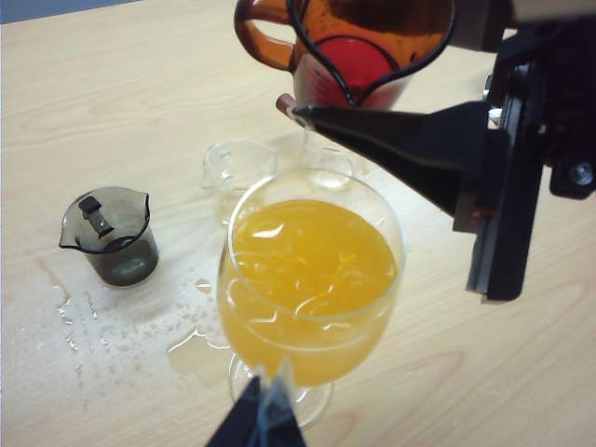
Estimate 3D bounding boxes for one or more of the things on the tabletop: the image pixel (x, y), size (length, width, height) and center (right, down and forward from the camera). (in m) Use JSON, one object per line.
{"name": "wine glass", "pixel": [312, 263], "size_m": [0.079, 0.071, 0.187], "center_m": [-0.002, 0.062, 0.238]}

